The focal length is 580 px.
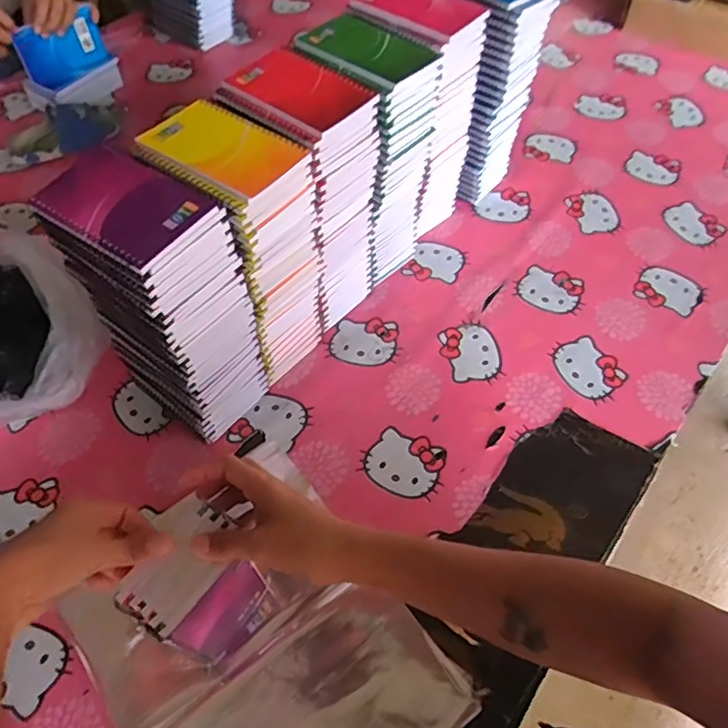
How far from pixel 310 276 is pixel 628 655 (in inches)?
17.18

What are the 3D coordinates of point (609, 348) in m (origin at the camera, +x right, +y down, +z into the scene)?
(0.306, -0.019, 0.726)

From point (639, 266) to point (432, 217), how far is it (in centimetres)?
29.6

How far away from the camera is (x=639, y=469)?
63.8cm

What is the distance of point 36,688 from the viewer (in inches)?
20.23

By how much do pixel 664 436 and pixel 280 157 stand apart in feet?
1.677

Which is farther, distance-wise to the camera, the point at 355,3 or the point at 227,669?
the point at 355,3

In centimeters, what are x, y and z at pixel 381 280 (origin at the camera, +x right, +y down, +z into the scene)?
(2.4, -11.0, 77.5)

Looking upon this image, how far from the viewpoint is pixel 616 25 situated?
1164 millimetres

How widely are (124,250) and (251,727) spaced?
0.403 meters

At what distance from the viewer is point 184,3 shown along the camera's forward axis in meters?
1.061

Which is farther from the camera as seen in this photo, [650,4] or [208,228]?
[650,4]

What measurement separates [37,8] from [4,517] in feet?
2.612

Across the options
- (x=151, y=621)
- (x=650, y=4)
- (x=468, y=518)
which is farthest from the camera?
(x=650, y=4)

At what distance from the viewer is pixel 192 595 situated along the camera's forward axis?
0.436m

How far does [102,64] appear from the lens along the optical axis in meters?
1.015

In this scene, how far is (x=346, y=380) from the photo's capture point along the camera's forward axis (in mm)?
695

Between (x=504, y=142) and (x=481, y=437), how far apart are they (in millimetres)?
443

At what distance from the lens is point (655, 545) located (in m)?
1.491

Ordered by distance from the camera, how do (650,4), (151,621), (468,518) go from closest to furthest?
(151,621), (468,518), (650,4)

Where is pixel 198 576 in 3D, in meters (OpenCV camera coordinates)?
(-0.125, 0.161, 0.442)

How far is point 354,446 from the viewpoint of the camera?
2.114 ft

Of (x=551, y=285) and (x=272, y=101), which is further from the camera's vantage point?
(x=551, y=285)
